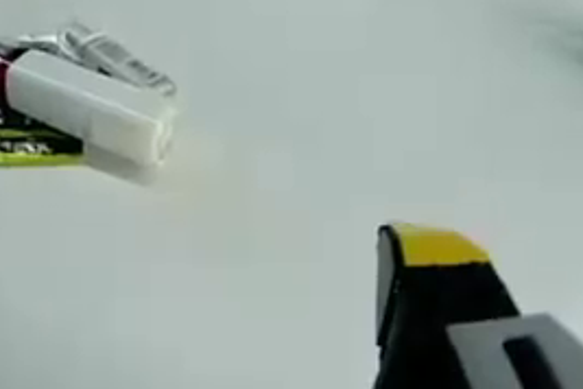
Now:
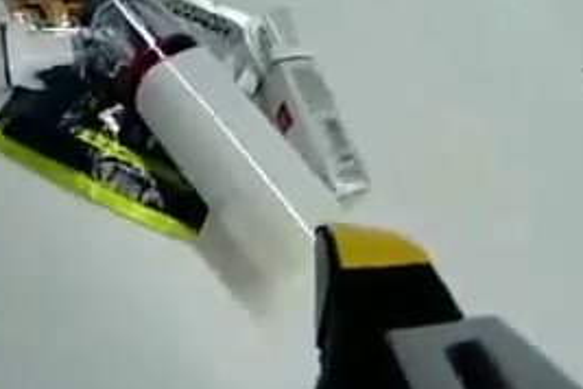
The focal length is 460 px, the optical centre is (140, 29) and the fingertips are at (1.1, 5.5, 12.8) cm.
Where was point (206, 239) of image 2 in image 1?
[89, 157]
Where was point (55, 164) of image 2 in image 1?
out of view
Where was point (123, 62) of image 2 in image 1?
out of view
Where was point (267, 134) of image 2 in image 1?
[95, 77]
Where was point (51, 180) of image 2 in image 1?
out of view
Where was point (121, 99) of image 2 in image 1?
out of view
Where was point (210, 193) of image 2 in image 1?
[79, 130]
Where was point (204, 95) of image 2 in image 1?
[49, 75]
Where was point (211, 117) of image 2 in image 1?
[58, 81]
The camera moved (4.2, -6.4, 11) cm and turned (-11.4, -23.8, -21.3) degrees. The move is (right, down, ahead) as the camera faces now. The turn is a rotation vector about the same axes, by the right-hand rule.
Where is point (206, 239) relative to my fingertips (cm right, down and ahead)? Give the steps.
Match in image 1: (89, 157)
Lens distortion: too large to triangulate
Depth ≈ 19.4 cm
Right of the camera ≈ 3.0 cm
Down from the camera ≈ 9.6 cm
From the fingertips = (right, down, depth) − fingertips = (3.0, 9.6, 19.4) − (1.1, 5.5, 12.8) = (1.9, 4.1, 6.6) cm
Would closing now pinch that exact spot? no
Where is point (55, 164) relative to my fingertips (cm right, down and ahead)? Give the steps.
Match in image 1: out of view, so can't triangulate
Depth ≈ 21.2 cm
Right of the camera ≈ -4.1 cm
Down from the camera ≈ 6.5 cm
From the fingertips = (right, down, depth) − fingertips = (-4.1, 6.5, 21.2) − (1.1, 5.5, 12.8) = (-5.2, 1.0, 8.4) cm
Would closing now pinch that exact spot? no
